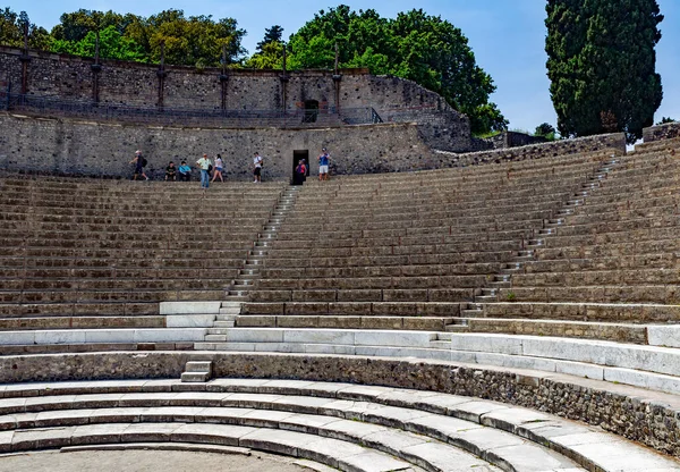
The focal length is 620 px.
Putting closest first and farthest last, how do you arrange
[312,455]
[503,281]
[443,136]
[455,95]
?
[312,455] < [503,281] < [443,136] < [455,95]

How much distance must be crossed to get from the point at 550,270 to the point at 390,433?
4.52 m

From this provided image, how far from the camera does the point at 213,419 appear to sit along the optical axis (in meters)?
7.89

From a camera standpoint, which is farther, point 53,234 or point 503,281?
point 53,234

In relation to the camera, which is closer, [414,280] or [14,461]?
[14,461]

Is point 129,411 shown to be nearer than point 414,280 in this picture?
Yes

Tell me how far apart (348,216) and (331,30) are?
2468 cm

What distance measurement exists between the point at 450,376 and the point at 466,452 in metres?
2.02

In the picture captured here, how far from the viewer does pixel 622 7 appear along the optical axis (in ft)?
87.3

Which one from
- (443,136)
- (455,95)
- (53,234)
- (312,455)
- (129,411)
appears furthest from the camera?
(455,95)

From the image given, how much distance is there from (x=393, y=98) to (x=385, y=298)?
18129 millimetres

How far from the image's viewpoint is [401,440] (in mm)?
6461

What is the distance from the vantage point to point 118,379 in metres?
9.56

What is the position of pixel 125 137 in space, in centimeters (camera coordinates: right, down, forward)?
(-744, -340, 2153)

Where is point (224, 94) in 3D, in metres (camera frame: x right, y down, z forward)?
(-4.95, -6.07, 26.73)

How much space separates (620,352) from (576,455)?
6.39 ft

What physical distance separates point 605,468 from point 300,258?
8.84 metres

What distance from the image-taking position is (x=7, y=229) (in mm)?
13312

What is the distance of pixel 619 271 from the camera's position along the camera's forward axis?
8594 millimetres

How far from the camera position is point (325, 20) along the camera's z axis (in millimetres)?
37844

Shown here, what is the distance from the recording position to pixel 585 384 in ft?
20.5

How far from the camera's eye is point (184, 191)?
58.9ft

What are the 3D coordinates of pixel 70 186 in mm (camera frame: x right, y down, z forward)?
(-7271, -1332, 16781)
